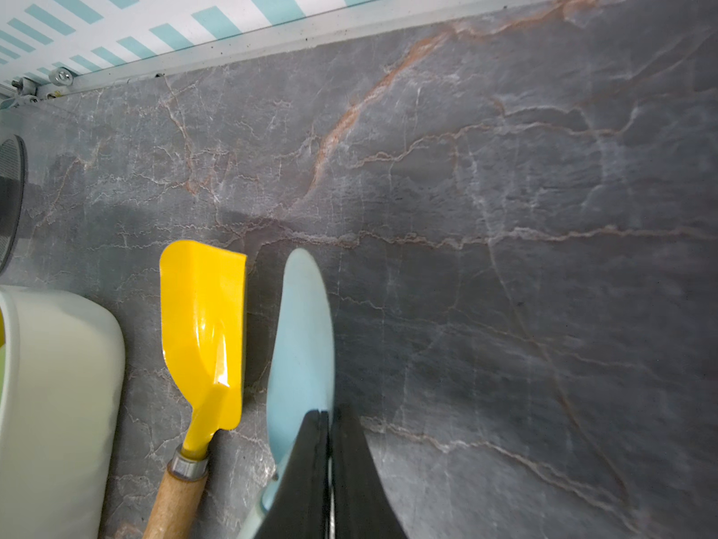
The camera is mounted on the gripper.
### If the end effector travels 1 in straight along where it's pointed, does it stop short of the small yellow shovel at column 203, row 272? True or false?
true

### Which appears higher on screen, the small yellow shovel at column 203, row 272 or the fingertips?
the small yellow shovel at column 203, row 272

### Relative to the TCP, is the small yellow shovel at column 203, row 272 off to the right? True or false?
false

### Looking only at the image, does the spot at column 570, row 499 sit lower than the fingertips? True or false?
true

